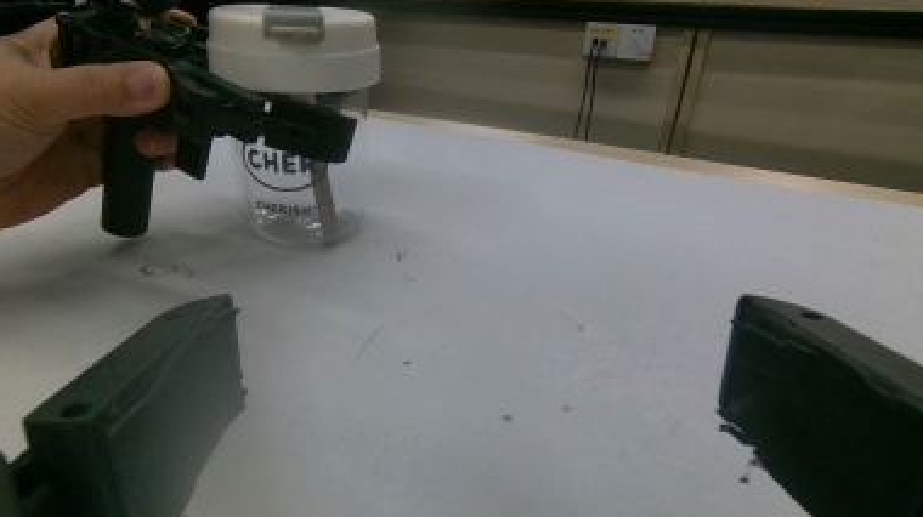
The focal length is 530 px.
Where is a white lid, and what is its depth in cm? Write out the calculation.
Location: (282, 49)
Edge pixels: (207, 46), (377, 53)
Span in the image = √((377 − 207)² + (53 − 46)²) = 170 px
True span ≈ 7.7 cm
Distance from the camera = focal length × true span / span in the image = 530 × 7.7 / 170 = 24.0 cm
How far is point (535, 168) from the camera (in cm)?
40.5
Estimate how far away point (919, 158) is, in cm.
120.3
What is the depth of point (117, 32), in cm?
21.9
